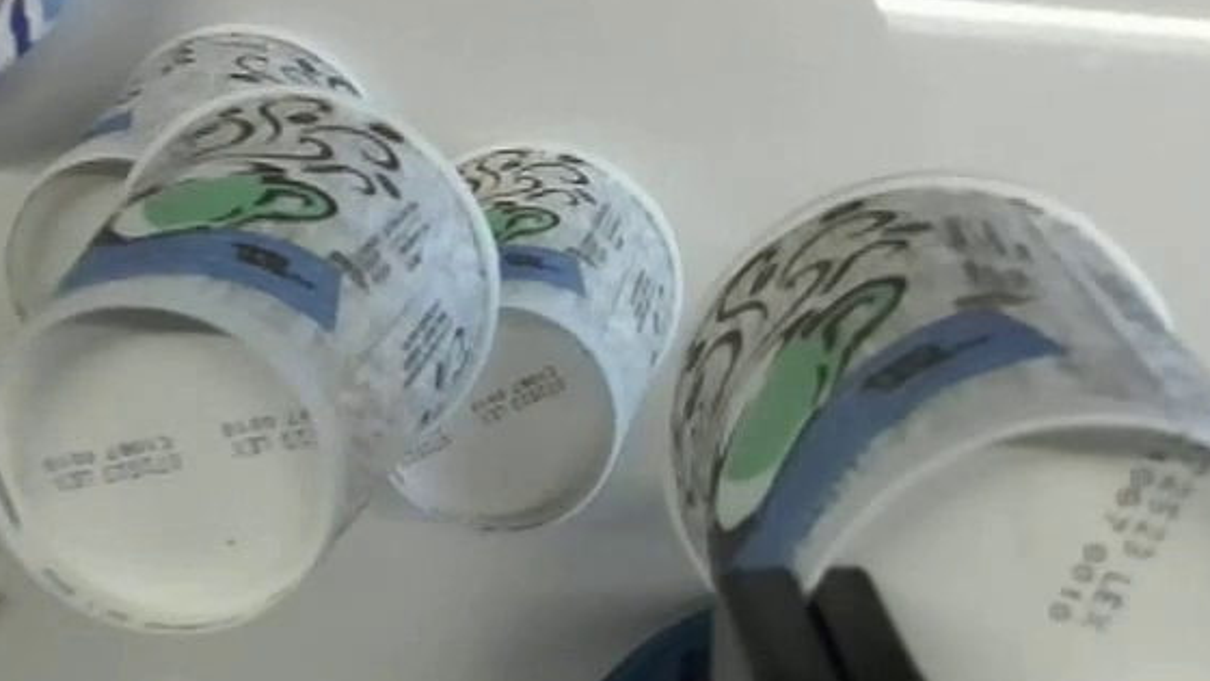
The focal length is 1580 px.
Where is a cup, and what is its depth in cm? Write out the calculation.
Pixel: (253, 349)
Edge pixels: (83, 256), (387, 473)
Size in the image = √((387 - 83)² + (473 - 256)²) = 374 px
Physical size ≈ 6.1 cm
Depth = focal length · physical size / size in the image = 1580 · 6.1 / 374 = 25.8 cm
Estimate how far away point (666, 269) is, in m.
0.461
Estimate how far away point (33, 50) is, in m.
0.463
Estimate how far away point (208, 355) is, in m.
0.243
